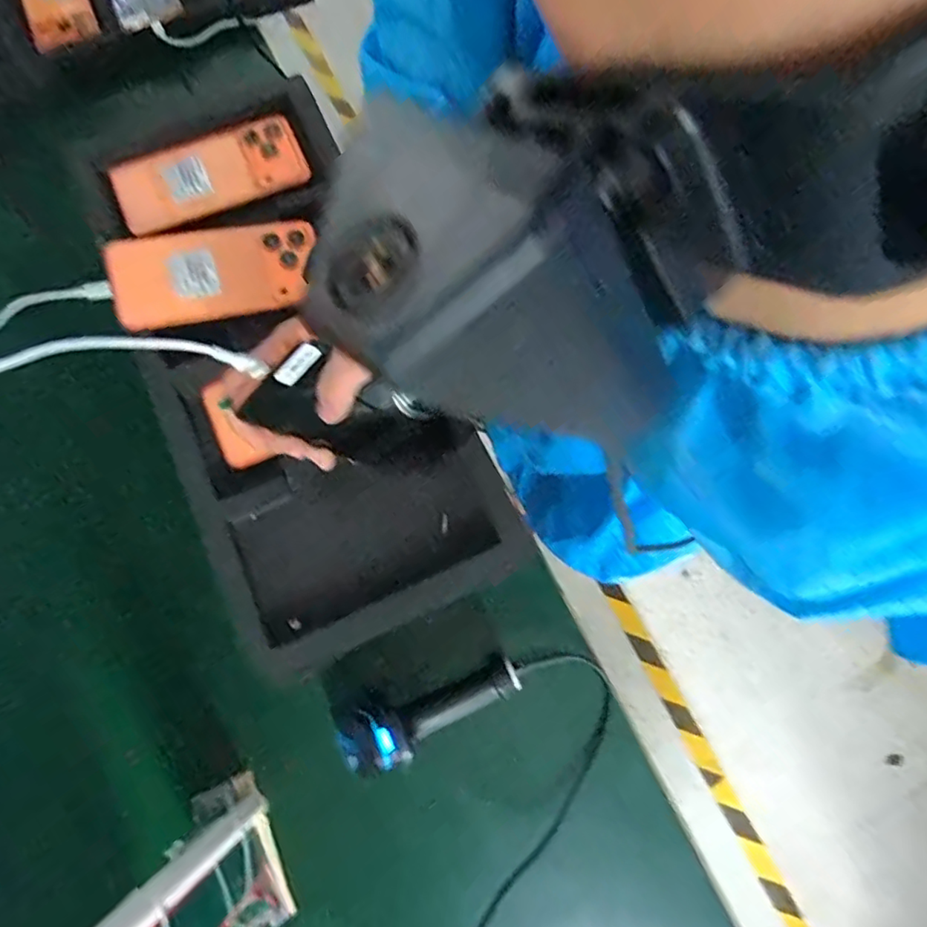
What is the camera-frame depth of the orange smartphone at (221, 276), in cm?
48.5
